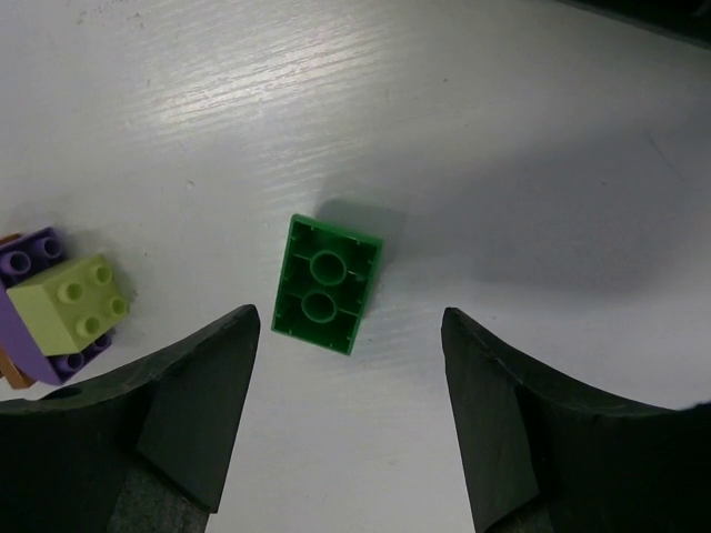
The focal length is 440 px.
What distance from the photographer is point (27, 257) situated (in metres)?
0.17

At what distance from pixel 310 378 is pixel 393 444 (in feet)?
0.17

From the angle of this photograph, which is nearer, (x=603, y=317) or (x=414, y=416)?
(x=603, y=317)

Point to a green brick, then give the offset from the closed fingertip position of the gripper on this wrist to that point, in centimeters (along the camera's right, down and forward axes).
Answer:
[327, 283], offset (-0.7, -1.2, 0.0)

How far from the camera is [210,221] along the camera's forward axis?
0.17 metres

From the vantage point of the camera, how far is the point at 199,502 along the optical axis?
100 mm

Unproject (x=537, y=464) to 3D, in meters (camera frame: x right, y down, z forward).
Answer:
(0.027, 0.031, 0.067)

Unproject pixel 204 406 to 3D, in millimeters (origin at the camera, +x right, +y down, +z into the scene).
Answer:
(-38, 34, 104)

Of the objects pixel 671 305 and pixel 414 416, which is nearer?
pixel 671 305

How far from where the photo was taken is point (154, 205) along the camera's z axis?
0.563 feet

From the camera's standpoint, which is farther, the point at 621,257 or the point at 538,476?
the point at 621,257

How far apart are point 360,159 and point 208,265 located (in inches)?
3.09

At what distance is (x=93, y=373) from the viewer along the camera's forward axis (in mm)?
219

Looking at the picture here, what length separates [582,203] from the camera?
0.14 m

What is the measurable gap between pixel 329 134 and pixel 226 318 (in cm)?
6.9

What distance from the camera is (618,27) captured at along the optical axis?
4.75 inches

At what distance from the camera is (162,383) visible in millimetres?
84

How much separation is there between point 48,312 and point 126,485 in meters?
0.12
